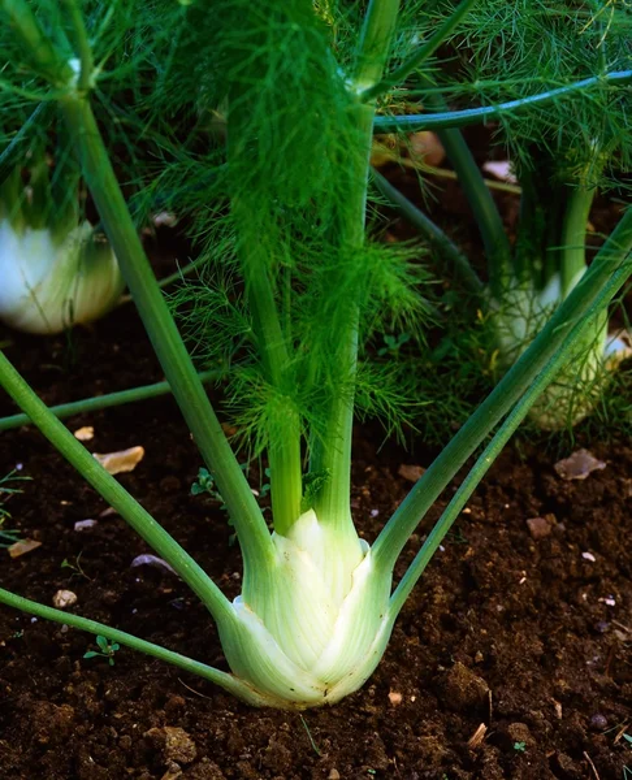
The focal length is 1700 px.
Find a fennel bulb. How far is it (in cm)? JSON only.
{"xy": [310, 619], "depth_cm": 88.1}
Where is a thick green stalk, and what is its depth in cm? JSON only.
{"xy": [167, 334], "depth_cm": 79.2}
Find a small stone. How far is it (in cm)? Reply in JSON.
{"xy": [579, 466], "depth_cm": 114.7}
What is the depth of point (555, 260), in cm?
116.5
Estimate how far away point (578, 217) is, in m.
1.127
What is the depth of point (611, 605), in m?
1.026
